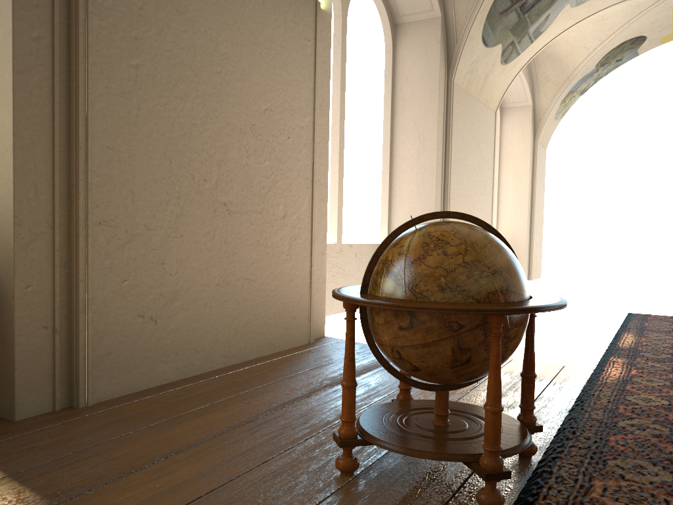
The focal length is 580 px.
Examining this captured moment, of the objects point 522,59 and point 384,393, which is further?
point 522,59

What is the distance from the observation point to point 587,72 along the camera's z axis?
16908 mm

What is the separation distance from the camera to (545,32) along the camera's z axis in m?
12.9

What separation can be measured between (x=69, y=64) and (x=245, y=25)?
2.02 meters

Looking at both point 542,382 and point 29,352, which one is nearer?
point 29,352

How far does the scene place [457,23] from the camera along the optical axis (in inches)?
414

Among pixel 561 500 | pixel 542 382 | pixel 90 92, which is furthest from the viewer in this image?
pixel 542 382

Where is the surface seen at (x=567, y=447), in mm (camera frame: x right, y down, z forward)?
(1419, 1126, 3580)

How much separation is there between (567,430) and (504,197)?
14676mm

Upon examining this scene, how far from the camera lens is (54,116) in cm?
404

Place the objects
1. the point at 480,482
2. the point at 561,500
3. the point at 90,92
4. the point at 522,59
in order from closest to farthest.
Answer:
1. the point at 561,500
2. the point at 480,482
3. the point at 90,92
4. the point at 522,59

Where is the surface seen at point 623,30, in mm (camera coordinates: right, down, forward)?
(7469, -6078, 15171)

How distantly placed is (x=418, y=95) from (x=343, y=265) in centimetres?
361

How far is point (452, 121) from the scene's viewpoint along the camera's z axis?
10.9 m

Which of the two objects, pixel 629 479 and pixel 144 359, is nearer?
pixel 629 479

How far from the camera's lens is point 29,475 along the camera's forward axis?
3.05 meters

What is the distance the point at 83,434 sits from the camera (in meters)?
3.68

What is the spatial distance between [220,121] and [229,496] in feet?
11.7

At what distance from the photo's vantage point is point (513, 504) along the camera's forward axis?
2.83 meters

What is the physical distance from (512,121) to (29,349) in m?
16.2

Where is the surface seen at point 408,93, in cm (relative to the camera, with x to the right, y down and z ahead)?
(134, -317, 1082)

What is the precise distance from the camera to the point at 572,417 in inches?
164

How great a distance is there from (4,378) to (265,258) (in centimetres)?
275
